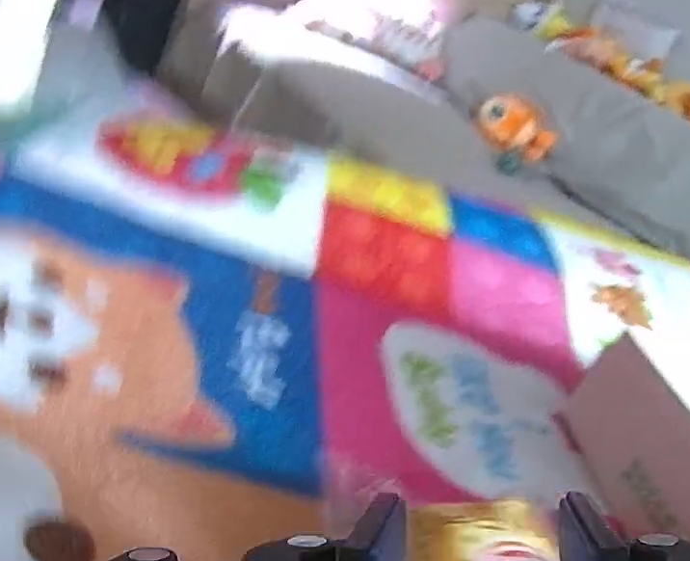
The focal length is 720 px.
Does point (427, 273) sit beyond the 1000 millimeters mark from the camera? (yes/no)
No

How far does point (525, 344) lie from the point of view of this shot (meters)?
Estimated at 0.463 meters.

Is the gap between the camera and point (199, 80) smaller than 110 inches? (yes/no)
Yes

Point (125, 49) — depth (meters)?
About 2.195 meters.

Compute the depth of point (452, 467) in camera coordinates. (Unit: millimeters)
Roughly 313 millimeters.

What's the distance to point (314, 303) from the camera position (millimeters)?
About 399 millimeters from the camera.

